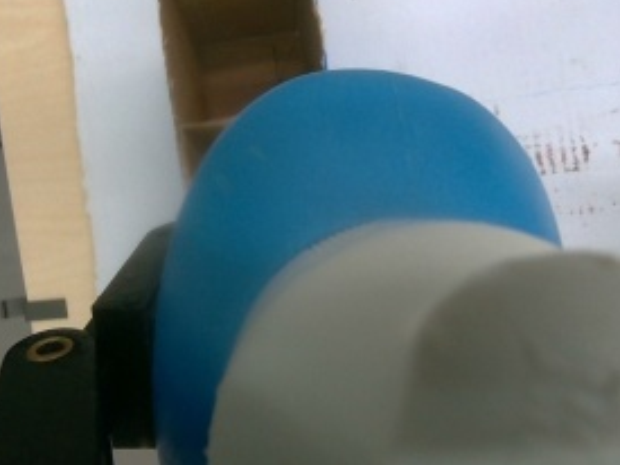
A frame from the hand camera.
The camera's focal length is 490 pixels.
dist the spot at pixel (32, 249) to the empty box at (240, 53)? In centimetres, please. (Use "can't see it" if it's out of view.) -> Around 28.9 centimeters.
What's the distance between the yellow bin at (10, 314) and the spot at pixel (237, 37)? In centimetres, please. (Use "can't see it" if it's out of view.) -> can't see it
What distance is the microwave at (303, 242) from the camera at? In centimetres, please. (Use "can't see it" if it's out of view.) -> can't see it
